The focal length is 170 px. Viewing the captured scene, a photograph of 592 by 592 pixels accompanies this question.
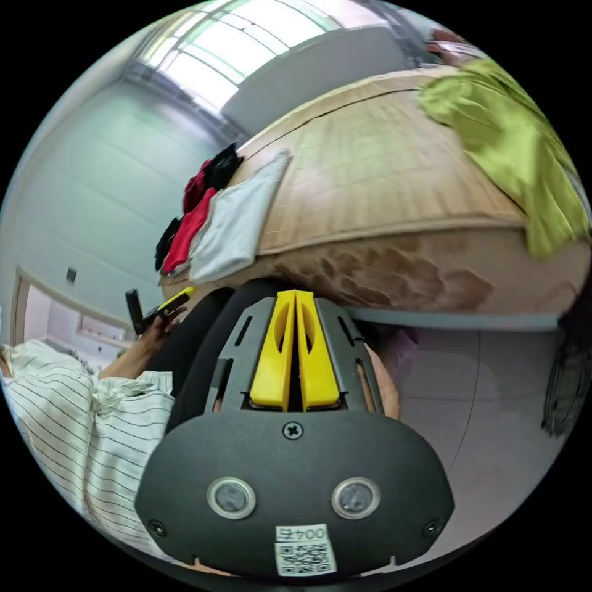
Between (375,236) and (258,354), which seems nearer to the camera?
(258,354)

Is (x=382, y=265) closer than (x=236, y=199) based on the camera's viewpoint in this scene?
Yes

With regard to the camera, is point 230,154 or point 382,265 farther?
point 230,154

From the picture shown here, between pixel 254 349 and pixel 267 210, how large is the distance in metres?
0.352

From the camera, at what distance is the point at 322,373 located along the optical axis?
0.069 metres

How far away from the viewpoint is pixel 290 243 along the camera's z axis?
0.282 meters

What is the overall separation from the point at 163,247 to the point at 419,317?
1.287 meters

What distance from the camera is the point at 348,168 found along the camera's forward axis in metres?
0.274

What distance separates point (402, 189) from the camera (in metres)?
0.192

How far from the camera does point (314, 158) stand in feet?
1.205

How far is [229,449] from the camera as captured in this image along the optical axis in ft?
0.127

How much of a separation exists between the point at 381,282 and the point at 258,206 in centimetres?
32.5

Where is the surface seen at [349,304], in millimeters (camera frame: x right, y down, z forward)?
(97, 5, 314)

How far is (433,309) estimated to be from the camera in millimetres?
222

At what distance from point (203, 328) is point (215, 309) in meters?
0.055

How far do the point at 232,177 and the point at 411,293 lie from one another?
1200 mm

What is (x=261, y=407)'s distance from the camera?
0.198ft

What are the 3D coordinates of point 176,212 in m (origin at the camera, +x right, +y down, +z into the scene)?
(-1.554, -1.147, 1.734)

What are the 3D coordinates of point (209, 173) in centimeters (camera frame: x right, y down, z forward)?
(-57.1, -84.0, 87.0)

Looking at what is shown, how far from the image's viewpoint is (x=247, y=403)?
6.1cm

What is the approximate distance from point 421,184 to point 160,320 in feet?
2.264

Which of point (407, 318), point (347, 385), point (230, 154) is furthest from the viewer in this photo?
point (230, 154)

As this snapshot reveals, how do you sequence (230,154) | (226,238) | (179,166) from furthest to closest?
(179,166), (230,154), (226,238)
